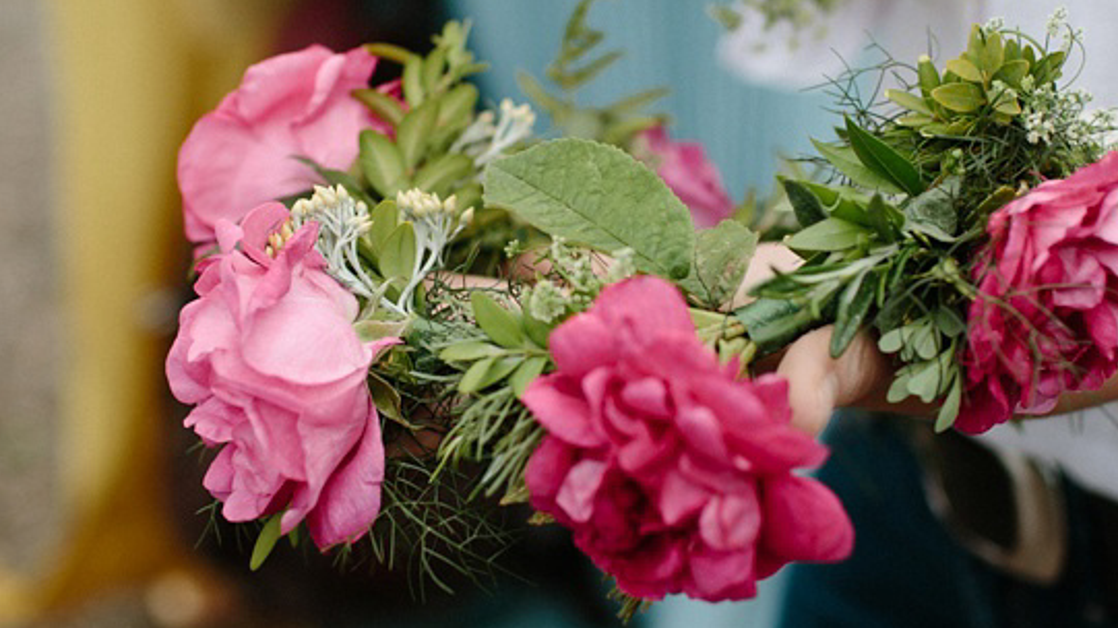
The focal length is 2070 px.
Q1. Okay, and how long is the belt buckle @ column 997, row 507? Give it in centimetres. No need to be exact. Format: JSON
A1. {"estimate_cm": 7}

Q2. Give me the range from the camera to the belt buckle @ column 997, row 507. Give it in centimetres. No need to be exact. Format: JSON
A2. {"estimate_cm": 73}

